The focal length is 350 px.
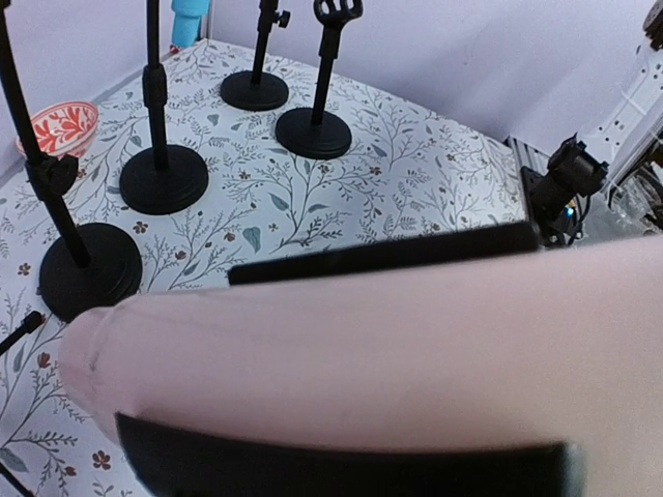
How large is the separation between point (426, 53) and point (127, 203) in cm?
59.1

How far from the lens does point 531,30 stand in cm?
50.5

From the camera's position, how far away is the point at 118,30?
456 millimetres

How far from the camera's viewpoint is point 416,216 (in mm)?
448

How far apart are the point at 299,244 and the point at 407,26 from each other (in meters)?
0.501

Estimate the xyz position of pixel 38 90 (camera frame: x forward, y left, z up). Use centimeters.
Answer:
(35.6, 41.7, 22.1)

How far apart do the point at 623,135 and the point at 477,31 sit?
33.8cm

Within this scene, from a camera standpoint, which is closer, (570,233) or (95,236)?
(95,236)

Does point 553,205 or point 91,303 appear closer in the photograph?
point 91,303

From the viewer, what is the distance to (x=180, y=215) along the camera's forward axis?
1.195 feet

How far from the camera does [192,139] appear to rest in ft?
1.456

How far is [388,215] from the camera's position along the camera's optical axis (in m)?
0.436

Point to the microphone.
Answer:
(394, 342)

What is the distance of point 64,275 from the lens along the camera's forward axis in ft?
0.887

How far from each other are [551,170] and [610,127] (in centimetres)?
12.5

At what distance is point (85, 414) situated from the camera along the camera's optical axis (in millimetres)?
220

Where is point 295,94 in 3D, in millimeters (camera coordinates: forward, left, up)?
(567, 56, 256)

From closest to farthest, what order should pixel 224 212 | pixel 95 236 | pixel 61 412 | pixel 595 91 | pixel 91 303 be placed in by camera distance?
pixel 61 412
pixel 91 303
pixel 95 236
pixel 224 212
pixel 595 91
